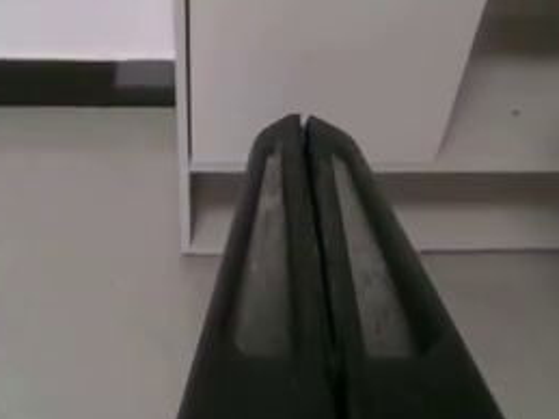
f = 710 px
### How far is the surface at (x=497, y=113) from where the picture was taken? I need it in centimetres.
Roughly 81.6cm

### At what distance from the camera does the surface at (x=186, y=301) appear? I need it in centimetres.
Roughly 80.3cm

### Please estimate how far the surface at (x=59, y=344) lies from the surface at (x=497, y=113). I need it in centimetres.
Roughly 55.8cm

